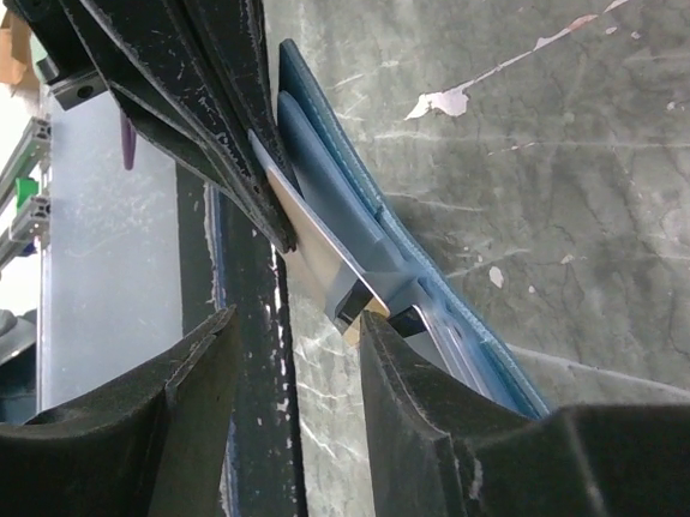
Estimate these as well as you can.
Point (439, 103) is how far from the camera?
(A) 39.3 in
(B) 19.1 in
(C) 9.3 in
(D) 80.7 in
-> C
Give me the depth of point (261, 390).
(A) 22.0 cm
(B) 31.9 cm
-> B
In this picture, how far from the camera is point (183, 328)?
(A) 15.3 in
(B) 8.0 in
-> A
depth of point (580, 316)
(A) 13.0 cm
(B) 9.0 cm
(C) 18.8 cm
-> C
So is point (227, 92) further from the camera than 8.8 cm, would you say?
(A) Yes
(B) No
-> A
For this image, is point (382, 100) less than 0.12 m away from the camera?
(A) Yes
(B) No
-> B
